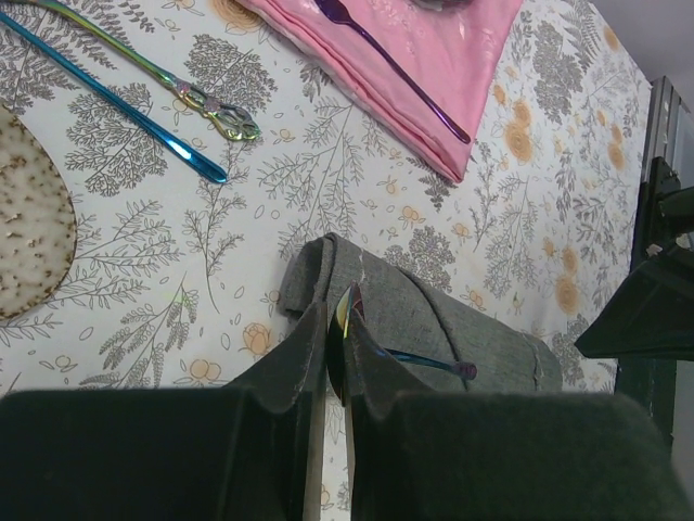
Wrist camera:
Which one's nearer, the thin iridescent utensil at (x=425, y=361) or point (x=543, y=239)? the thin iridescent utensil at (x=425, y=361)
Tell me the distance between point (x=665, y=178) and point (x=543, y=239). 13.7 inches
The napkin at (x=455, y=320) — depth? 12.5 inches
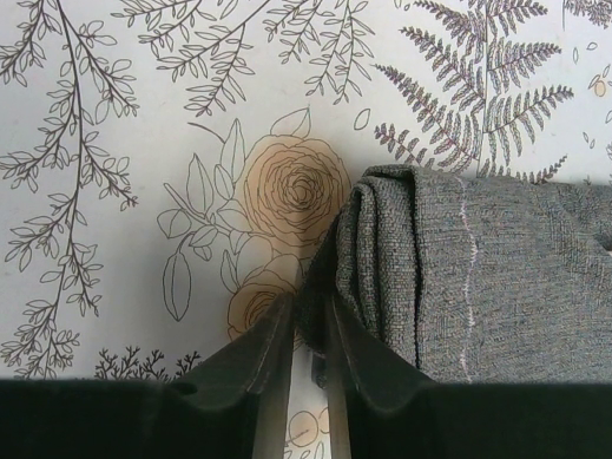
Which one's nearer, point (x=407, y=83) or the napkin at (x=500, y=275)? the napkin at (x=500, y=275)
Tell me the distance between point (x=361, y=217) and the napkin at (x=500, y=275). 2.0 inches
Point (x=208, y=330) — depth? 5.6 inches
